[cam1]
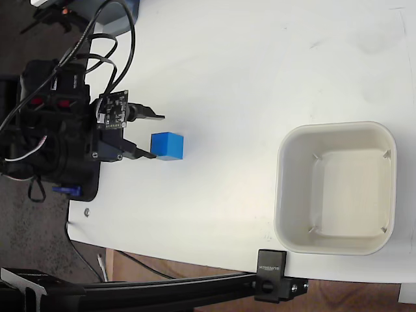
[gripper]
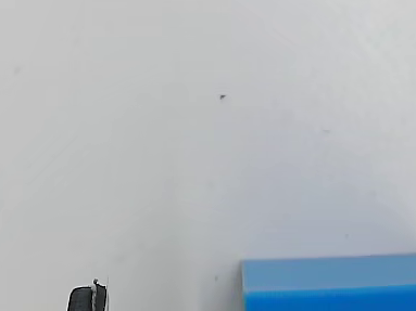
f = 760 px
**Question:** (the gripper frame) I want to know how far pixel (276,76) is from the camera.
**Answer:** About 7.7 inches.

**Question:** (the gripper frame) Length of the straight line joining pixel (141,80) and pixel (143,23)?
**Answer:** About 0.6 inches.

